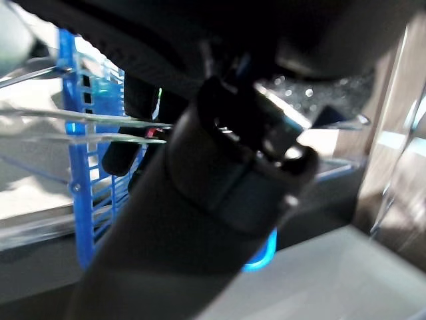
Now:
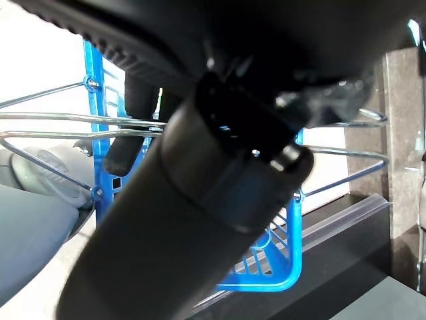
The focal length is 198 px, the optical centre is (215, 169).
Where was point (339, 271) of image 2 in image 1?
[305, 210]
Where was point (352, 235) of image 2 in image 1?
[325, 182]
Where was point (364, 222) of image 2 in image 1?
[339, 174]
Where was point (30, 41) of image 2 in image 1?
out of view
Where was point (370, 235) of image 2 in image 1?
[340, 187]
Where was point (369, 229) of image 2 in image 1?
[342, 181]
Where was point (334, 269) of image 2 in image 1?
[301, 208]
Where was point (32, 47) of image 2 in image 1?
out of view
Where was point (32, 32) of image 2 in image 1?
out of view
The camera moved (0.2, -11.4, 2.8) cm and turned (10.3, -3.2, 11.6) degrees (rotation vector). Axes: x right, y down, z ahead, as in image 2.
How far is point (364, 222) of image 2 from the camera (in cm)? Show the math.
Match in image 1: (339, 174)
Lens distortion: small
Corrected for the turn = (339, 174) rotated by (-10.3, 3.2, -11.6) degrees = (358, 183)
Parallax in y = 183 - 222 = -39 px
Pixels from centre = 183 - 169 = 14 px
Depth = (focal length * move down - pixels from centre * move ahead) / parallax = (198 * (-11.4) - 14 * 2.8) / (-39) = (-2257.2 - 39.2) / (-39) = -2296.4 / (-39) = 58.9 cm
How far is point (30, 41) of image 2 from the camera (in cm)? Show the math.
Match in image 1: out of view, so can't triangulate
Depth ≈ 39.1 cm
